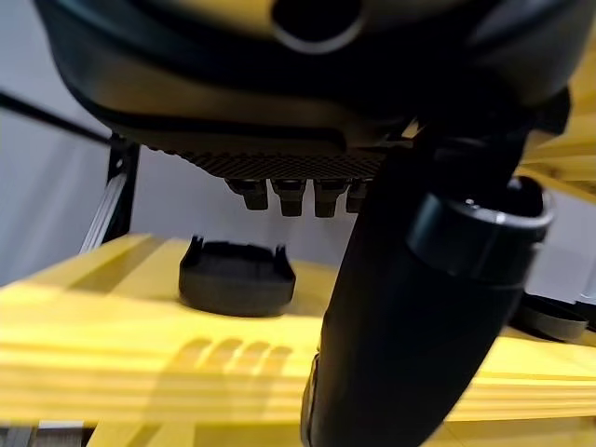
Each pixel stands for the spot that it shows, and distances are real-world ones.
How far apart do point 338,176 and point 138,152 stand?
67.2 cm

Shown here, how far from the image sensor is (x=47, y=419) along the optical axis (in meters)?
0.193

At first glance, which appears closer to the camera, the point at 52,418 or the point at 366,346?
the point at 366,346

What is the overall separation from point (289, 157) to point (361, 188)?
0.177 ft

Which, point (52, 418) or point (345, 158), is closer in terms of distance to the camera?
point (345, 158)

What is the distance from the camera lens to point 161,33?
1.59 inches

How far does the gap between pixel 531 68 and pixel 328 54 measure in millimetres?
34

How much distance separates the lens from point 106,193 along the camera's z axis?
1.850 ft

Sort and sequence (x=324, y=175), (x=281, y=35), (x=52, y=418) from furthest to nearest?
(x=52, y=418) → (x=324, y=175) → (x=281, y=35)

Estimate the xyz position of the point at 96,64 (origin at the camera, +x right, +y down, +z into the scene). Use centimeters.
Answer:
(-3.4, -2.8, 4.4)

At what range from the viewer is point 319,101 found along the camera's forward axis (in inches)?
1.94

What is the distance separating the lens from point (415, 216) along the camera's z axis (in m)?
0.056

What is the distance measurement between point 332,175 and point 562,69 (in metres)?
0.058

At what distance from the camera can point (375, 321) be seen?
0.067m

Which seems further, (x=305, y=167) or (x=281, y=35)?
(x=305, y=167)

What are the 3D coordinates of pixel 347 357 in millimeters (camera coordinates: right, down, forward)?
(10, 32, 76)

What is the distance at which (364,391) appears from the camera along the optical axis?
76 mm

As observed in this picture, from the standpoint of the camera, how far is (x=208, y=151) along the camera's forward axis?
71mm

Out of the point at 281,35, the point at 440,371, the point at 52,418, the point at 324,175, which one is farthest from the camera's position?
the point at 52,418

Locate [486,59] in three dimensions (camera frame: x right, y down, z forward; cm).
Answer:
(2.8, -2.8, 4.4)

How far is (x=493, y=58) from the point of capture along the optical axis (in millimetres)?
44

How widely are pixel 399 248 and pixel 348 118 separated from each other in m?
0.028

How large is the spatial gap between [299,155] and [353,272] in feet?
0.110
